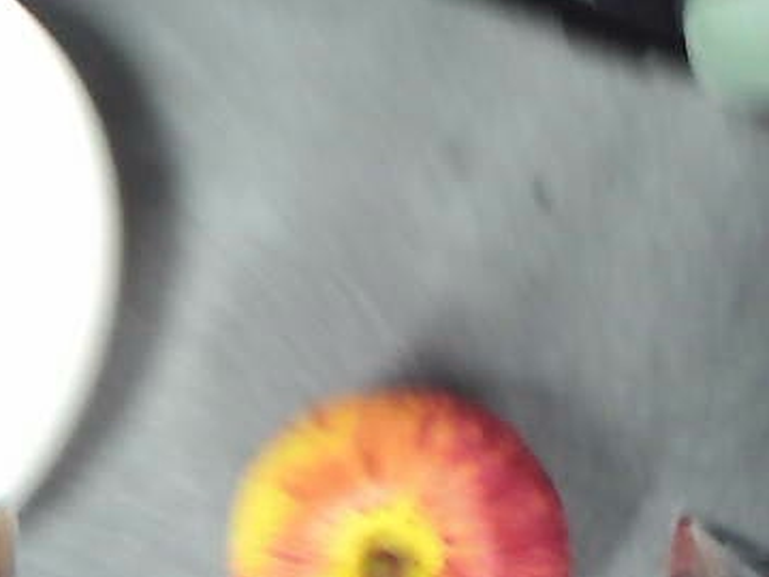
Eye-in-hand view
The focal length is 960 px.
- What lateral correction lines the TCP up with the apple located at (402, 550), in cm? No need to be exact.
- Measured sideways from the fingers, the position of the apple located at (402, 550) is 1 cm right.
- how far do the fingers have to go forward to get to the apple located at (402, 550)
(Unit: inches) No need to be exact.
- Moving straight along its axis, the tool tip reaches the level of the apple located at (402, 550) after 2 in.
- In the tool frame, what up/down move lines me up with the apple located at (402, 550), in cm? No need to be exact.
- For the arm to point straight at the apple located at (402, 550), its up/down shift in the gripper's own frame is 3 cm down.
